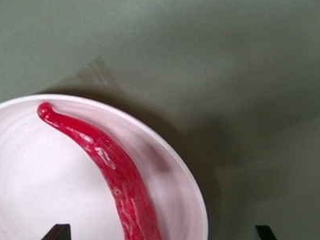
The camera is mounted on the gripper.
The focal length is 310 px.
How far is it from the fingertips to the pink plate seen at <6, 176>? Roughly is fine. around 15 cm
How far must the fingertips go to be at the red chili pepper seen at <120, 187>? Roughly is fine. around 6 cm
